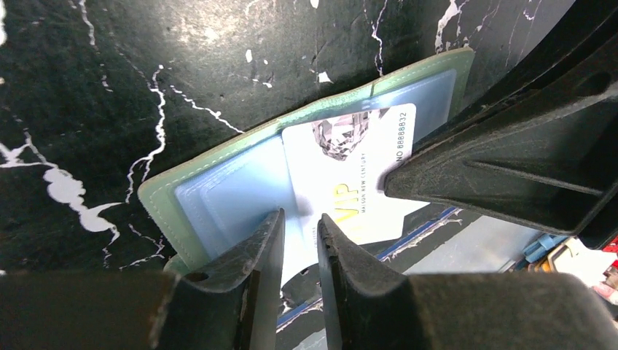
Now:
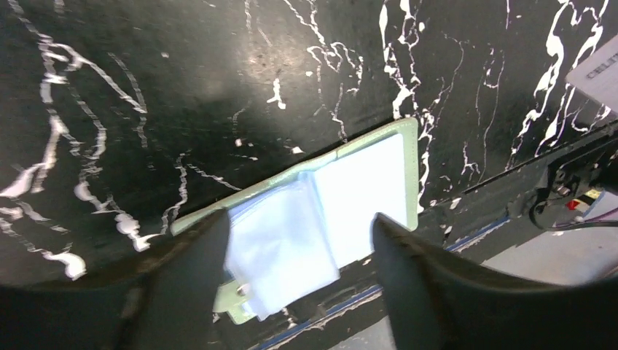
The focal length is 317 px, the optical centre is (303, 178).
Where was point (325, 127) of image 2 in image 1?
[361, 47]
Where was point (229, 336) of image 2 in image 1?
hidden
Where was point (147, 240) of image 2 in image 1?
[100, 214]
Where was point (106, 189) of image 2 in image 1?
[16, 123]
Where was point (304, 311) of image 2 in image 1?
[302, 292]
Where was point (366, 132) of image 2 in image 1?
[407, 62]
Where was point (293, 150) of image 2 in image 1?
[319, 77]
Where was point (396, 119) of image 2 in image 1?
[437, 47]
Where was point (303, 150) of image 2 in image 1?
[331, 79]
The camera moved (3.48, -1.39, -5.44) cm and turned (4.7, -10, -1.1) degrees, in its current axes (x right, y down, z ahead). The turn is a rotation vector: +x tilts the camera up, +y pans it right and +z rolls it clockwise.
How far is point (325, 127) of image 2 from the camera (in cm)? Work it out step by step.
In image 1: (361, 47)
Lens distortion: small
Corrected for the turn = (361, 47) rotated by (-4.7, 10, 1.1) degrees = (420, 73)
Disparity in x = 420 − 325 = 95 px
Pixels from centre = 420 − 303 = 117 px
Depth = (focal length × move right − pixels from centre × move ahead) / disparity = (317 × 3.48 − 117 × (-5.44)) / 95 = (1103.16 − (-636.48)) / 95 = 1739.64 / 95 = 18.3 cm
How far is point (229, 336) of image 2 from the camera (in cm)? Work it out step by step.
In image 1: hidden, so can't triangulate
Depth by eye ≈ 24.5 cm
